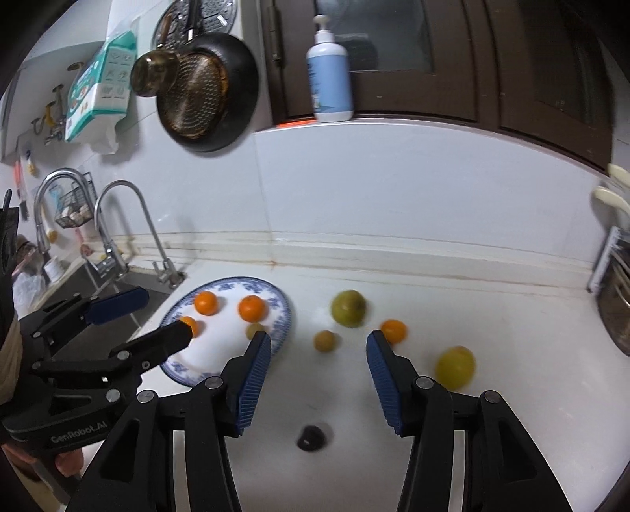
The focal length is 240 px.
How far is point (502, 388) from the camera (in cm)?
20.5
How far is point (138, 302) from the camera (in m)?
0.147
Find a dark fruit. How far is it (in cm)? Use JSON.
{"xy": [313, 436], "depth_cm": 18.7}
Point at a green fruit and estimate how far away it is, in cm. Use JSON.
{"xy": [349, 308], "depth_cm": 30.0}
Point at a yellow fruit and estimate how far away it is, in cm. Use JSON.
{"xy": [456, 366], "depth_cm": 20.8}
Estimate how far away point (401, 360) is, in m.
0.091
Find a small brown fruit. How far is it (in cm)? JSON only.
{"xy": [324, 341], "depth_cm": 28.2}
